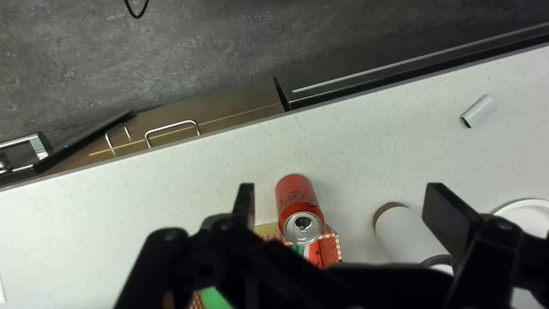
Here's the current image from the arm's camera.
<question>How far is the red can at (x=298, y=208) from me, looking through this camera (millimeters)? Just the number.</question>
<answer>442</answer>
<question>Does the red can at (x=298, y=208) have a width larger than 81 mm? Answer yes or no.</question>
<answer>No</answer>
